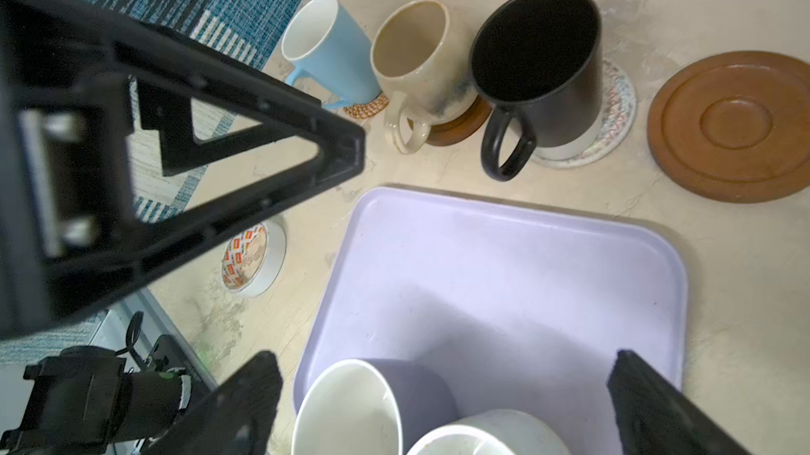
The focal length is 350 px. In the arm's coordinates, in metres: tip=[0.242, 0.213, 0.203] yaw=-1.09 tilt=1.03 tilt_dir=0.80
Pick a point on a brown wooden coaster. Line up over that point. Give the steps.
Brown wooden coaster: pixel (747, 122)
Where the gripper would land: (573, 378)
Offset right in the image ~ 0.146 m
Offset up in the image ~ 0.150 m
Image right, in the arm's axes = (cos(yaw), sin(yaw)) = (cos(-1.09), sin(-1.09)) = (0.462, -0.887)
Image up, in the arm's axes = (-sin(yaw), cos(yaw)) = (0.887, 0.462)
Move = offset right * image right + offset up * image up = 0.146 * (0.462, -0.887) + 0.150 * (0.887, 0.462) = (0.201, -0.060) m
New position = tip + move = (0.242, 0.213) + (0.201, -0.060) = (0.443, 0.153) m
Distance to move = sqrt(0.201**2 + (-0.060)**2) = 0.210 m
Lined up before the move (within 0.02 m)? 0.210 >= 0.02, so no
